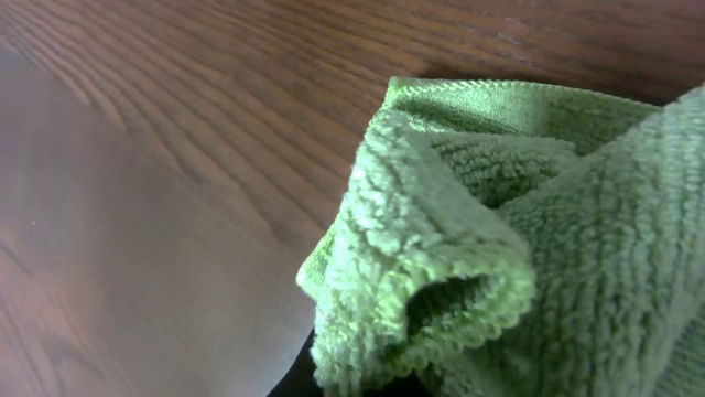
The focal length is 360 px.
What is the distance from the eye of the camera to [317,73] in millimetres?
184

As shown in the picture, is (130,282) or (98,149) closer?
(130,282)

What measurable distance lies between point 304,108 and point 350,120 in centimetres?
2.9

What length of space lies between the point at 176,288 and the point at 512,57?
0.233 m

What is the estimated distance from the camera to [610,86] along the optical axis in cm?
12.3

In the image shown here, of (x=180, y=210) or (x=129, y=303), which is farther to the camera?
(x=129, y=303)

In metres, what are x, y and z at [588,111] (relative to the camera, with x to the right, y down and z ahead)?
(0.081, -0.029, 0.120)

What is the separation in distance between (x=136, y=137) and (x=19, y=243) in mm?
222

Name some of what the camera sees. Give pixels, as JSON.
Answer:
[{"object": "cloth", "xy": [529, 221]}]

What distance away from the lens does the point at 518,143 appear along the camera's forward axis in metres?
0.116

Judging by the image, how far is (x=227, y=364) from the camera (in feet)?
0.694

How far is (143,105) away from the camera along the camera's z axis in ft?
0.848

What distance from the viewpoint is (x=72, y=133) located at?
0.310 meters

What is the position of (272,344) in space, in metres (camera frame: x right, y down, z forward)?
(-0.042, 0.081, 0.195)

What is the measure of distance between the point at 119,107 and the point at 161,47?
63 mm

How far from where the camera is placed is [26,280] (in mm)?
350

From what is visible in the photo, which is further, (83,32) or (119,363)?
(83,32)

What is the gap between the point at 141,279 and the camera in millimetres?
256
